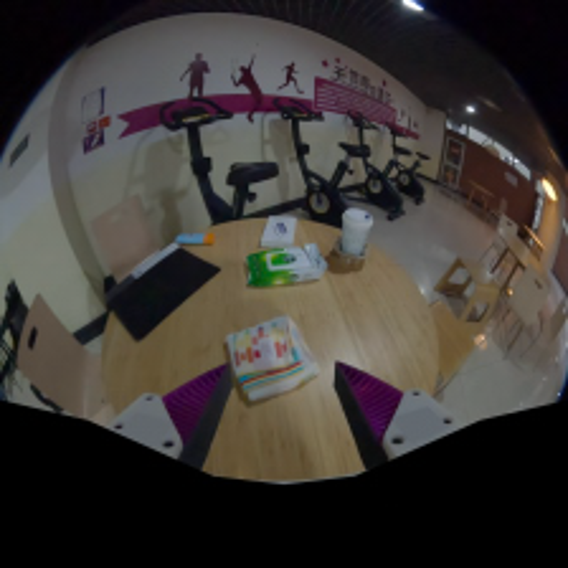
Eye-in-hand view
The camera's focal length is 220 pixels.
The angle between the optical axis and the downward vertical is 47 deg.
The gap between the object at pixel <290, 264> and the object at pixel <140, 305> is 3.4 inches.
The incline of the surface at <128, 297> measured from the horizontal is 4 deg.
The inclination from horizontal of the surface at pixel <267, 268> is 14 deg.
